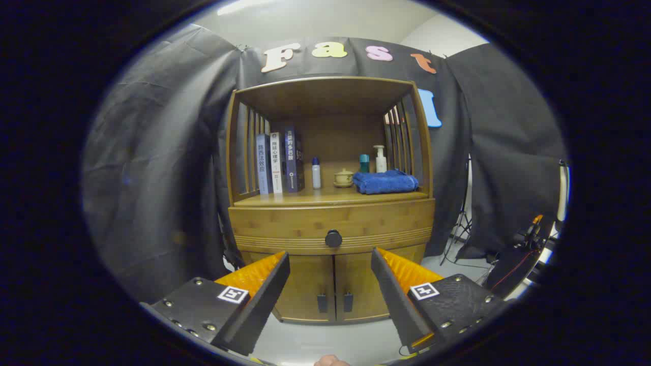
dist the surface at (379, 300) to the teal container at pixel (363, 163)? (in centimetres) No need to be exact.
roughly 59 cm
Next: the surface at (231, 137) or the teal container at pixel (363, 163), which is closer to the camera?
the surface at (231, 137)
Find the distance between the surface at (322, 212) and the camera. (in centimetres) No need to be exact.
roughly 37 cm
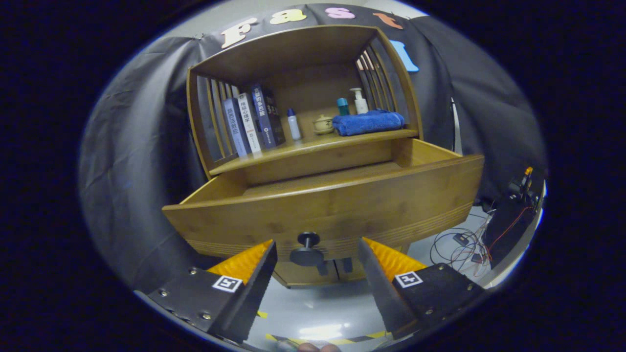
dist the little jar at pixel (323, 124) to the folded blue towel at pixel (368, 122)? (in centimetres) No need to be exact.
roughly 22 cm
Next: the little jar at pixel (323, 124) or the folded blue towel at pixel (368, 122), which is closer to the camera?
the folded blue towel
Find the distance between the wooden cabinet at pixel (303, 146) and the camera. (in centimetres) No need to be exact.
roughly 35 cm
